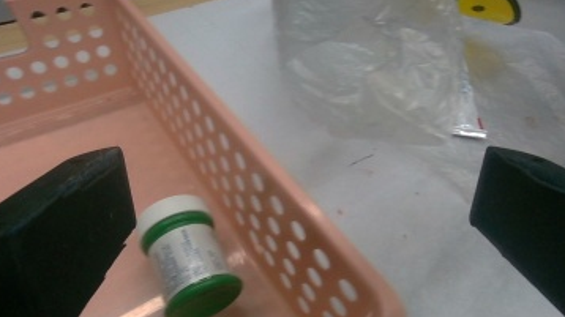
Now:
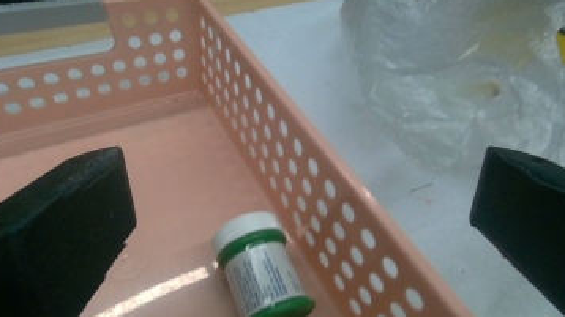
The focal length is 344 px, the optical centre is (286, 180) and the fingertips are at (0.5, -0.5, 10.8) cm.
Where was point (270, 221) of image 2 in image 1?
[193, 203]
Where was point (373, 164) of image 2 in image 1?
[312, 143]
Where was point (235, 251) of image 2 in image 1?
[157, 235]
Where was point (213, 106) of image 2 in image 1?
[146, 101]
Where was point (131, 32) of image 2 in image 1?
[44, 30]
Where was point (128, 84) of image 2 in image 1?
[53, 85]
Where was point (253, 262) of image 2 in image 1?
[172, 245]
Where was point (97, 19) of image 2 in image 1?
[3, 18]
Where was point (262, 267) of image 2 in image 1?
[181, 249]
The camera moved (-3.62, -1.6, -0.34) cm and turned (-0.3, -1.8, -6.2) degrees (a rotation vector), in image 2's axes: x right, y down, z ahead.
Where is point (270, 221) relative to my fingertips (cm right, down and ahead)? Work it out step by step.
Match in image 1: (193, 203)
Lens distortion: small
Corrected for the turn = (193, 203) rotated by (0.3, 1.8, 6.2) degrees = (203, 192)
Parallax in x = 203 - 270 = -67 px
Pixels from centre = 203 - 286 = -83 px
Depth = (focal length * move right - pixels from centre * move ahead) / parallax = (344 * (-3.62) - (-83) * (-0.34)) / (-67) = (-1245.28 - 28.22) / (-67) = -1273.5 / (-67) = 19.0 cm
Right of the camera = (x - centre x) * depth / focal length = (270 - 286) * 19.0 / 344 = -0.9 cm
Down from the camera = (y - centre y) * depth / focal length = (221 - 180) * 19.0 / 344 = 2.3 cm
Offset = (right, down, depth) - fingertips = (-0.9, 2.3, 19.0) - (0.5, -0.5, 10.8) = (-1.4, 2.8, 8.2) cm
Between the fingers? no
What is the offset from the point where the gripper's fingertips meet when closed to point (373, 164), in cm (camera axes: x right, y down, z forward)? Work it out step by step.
Match in image 1: (312, 143)
Lens distortion: small
Corrected for the turn = (312, 143) rotated by (0.3, 1.8, 6.2) degrees = (327, 145)
Parallax in x = 327 - 373 = -46 px
Pixels from centre = 327 - 286 = 41 px
Depth = (focal length * move right - pixels from centre * move ahead) / parallax = (344 * (-3.62) - 41 * (-0.34)) / (-46) = (-1245.28 - (-13.94)) / (-46) = -1231.34 / (-46) = 26.8 cm
Right of the camera = (x - centre x) * depth / focal length = (373 - 286) * 26.8 / 344 = 6.8 cm
Down from the camera = (y - centre y) * depth / focal length = (164 - 180) * 26.8 / 344 = -1.2 cm
Offset = (right, down, depth) - fingertips = (6.8, -1.2, 26.8) - (0.5, -0.5, 10.8) = (6.3, -0.7, 16.0) cm
Between the fingers? no
